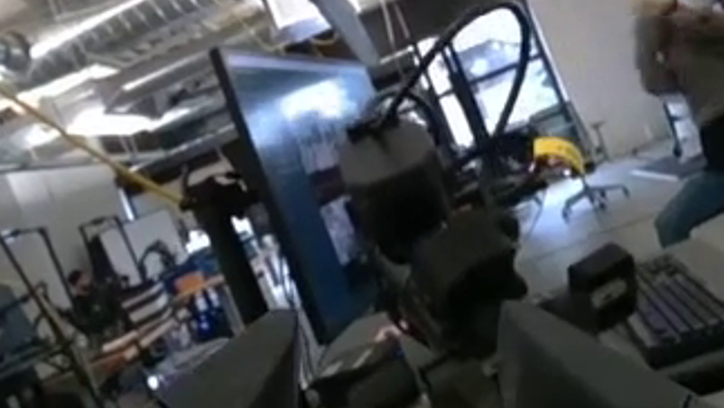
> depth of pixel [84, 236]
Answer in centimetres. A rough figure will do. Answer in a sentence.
The distance from the camera to pixel [84, 236] is 457 centimetres.
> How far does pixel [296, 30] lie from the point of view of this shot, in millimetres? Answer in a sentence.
Seen from the camera, pixel [296, 30] lies at a depth of 5100 millimetres.
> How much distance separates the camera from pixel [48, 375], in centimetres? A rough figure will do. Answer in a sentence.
The camera sees pixel [48, 375] at a depth of 391 centimetres.
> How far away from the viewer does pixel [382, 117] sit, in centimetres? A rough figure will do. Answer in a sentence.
The range from the camera to pixel [382, 117] is 48 centimetres.
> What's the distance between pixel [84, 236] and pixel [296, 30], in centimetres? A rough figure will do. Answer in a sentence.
Pixel [84, 236] and pixel [296, 30] are 201 centimetres apart.
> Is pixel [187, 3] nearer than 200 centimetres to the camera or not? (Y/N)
N.
